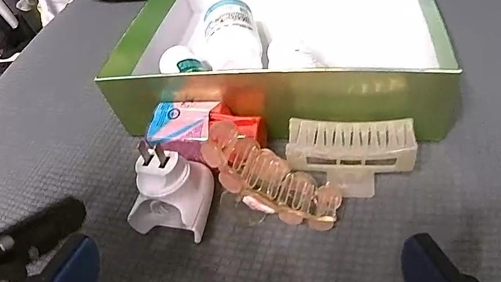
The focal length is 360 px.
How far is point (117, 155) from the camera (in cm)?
30.4
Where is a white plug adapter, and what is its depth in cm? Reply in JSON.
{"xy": [169, 199], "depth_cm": 22.0}
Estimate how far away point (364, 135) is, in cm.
22.3
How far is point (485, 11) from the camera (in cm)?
35.4
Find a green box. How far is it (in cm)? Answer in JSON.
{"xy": [288, 101], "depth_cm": 24.9}
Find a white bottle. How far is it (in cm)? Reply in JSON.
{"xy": [230, 34], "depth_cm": 30.7}
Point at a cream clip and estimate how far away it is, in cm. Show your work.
Location: (352, 145)
Opposite edges: (285, 158), (416, 158)
Apparent size = 416 − 285 = 131 px
True size ≈ 8.4 cm
Distance from the camera = focal length × true size / apparent size = 360 × 8.4 / 131 = 23.1 cm
